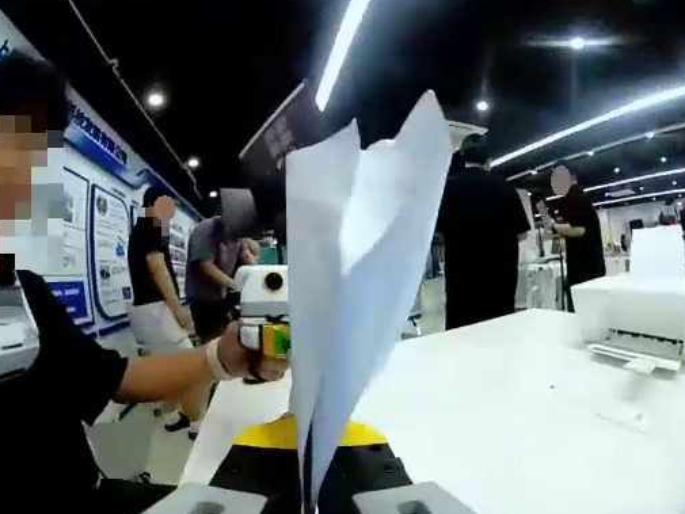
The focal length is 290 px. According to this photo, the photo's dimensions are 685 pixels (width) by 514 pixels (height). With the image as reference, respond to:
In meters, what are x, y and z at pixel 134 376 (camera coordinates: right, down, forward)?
(-0.349, 0.197, 0.359)

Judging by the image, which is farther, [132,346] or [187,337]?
[132,346]

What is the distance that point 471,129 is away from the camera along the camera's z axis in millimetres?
2970

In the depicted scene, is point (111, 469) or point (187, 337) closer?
point (111, 469)

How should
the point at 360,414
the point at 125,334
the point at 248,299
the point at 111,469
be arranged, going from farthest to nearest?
the point at 125,334, the point at 111,469, the point at 360,414, the point at 248,299

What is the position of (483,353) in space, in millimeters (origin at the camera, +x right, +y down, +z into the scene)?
(353, 224, 614)

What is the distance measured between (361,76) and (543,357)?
2895 millimetres

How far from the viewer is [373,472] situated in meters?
0.064

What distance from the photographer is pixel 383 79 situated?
2.574 metres

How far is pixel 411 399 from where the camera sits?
440 mm

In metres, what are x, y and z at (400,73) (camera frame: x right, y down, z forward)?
(0.650, -1.895, 2.474)

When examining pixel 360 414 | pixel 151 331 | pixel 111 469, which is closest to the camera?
pixel 360 414

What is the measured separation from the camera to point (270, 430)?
84 mm

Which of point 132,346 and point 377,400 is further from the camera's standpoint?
point 132,346

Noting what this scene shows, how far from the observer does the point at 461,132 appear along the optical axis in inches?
118.97

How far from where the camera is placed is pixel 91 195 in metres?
1.519

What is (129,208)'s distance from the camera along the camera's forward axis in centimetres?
219.9

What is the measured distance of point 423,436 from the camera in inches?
12.58

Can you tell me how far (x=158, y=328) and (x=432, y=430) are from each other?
1.644m

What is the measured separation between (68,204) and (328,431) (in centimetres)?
217.4

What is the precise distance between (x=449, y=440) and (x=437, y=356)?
0.364m

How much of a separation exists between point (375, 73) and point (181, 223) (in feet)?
11.327

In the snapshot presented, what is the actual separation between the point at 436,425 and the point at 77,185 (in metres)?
2.357
